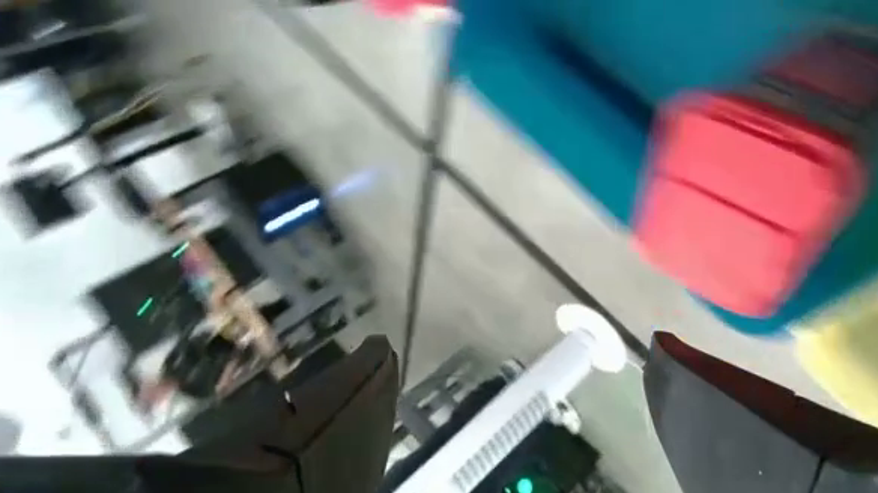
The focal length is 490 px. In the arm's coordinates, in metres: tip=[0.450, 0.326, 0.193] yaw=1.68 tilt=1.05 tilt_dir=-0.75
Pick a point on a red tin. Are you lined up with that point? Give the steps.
Red tin: at (756, 197)
Spot straight below the gripper: (746, 195)
Error right in the picture ~ 0.002 m
Error up in the picture ~ 0.001 m
Picture right, in the arm's axes = (cos(yaw), sin(yaw)) = (cos(1.68), sin(1.68)) = (-0.109, 0.994)
Picture up, in the arm's axes = (-sin(yaw), cos(yaw)) = (-0.994, -0.109)
Move = error right * picture right + error up * picture up = 0.002 * (-0.109, 0.994) + 0.001 * (-0.994, -0.109) = (-0.001, 0.002) m
New position = tip + move = (0.450, 0.326) + (-0.001, 0.002) = (0.449, 0.328) m
Distance to move = sqrt((-0.001)**2 + 0.002**2) = 0.002 m
Lined up (within 0.02 m)? 0.002 < 0.02, so yes
